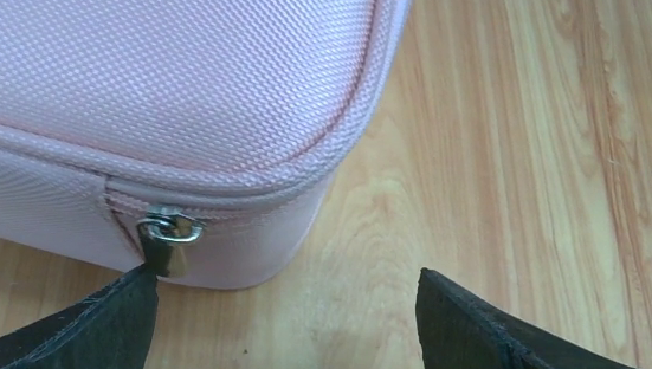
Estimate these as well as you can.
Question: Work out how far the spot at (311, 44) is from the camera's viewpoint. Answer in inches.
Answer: Around 4.5 inches

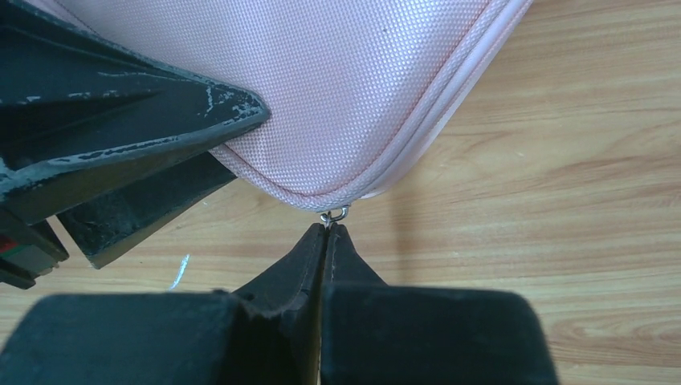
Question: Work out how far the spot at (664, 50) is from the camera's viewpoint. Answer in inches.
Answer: Around 7.0 inches

